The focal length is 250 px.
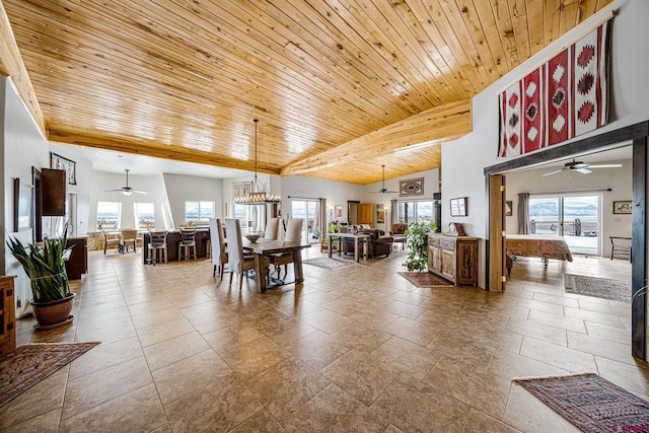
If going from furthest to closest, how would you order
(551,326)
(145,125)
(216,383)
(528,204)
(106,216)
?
(106,216) → (528,204) → (145,125) → (551,326) → (216,383)

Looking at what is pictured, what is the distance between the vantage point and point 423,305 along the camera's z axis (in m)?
3.38

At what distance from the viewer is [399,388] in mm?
1776

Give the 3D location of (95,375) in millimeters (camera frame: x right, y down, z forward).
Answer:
(-1788, 1245, 1924)

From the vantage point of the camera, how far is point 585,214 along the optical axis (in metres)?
7.53

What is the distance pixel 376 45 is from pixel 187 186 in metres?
8.78

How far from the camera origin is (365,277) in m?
4.97

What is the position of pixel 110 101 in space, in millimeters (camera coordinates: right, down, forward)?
(-3288, -1757, 3771)

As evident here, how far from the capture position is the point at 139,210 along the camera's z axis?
33.5 feet

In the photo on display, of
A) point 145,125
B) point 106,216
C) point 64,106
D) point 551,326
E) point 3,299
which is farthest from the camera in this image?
point 106,216

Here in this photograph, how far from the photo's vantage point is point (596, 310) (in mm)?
3184

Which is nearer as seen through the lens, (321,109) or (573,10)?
(573,10)

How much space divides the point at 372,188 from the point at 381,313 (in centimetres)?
954

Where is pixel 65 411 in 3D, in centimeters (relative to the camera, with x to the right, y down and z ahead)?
(-166, 125, 158)

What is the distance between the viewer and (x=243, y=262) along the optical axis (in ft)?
14.0

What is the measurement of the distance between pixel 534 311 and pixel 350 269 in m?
3.33

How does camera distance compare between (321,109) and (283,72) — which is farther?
(321,109)

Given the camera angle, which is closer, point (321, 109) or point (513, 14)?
point (513, 14)

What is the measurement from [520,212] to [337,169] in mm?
6268

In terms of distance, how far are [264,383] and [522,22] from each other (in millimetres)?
4218

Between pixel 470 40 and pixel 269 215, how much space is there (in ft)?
23.2

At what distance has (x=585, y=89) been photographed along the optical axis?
2.46 m

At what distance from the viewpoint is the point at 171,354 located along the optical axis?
7.29 ft
